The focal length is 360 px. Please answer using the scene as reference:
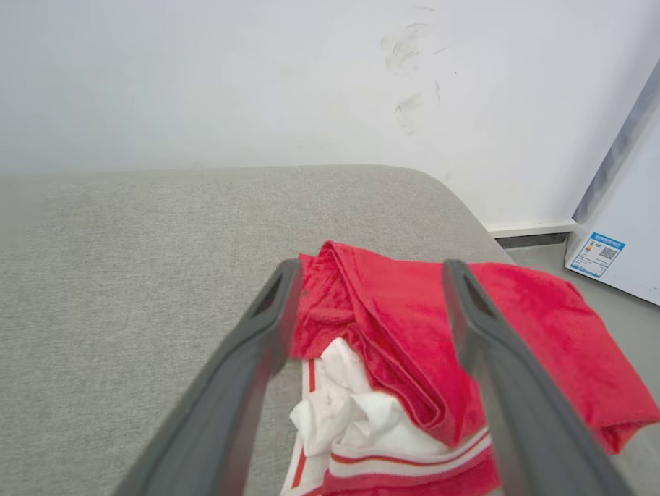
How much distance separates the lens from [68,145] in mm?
569

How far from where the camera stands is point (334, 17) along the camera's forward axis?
20.12 inches

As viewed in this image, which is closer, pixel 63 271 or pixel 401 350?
pixel 401 350

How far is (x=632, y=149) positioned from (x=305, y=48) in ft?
2.118

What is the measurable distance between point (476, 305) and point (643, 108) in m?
0.865

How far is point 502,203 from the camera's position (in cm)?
76.6

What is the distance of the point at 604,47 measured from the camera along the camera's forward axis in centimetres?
57.1

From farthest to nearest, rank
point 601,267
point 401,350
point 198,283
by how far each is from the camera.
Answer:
point 601,267
point 198,283
point 401,350

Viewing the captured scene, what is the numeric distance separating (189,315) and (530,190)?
0.768 metres

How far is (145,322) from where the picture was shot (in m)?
0.241

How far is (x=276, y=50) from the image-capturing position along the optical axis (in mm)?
529

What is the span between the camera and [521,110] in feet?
2.075

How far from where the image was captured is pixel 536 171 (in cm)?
72.4

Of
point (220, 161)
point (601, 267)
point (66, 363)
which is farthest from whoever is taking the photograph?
point (601, 267)

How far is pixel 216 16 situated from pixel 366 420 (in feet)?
1.782

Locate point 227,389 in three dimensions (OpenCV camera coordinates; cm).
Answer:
(-1.9, 2.7, 6.9)

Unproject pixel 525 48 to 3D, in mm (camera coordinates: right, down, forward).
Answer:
(333, -342, 564)

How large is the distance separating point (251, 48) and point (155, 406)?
0.496 metres

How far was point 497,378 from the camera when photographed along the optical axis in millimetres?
67

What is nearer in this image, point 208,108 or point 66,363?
point 66,363

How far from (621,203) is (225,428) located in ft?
2.772

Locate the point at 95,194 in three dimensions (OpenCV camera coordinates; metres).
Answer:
(-0.231, -0.053, 0.369)

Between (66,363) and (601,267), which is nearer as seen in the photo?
(66,363)
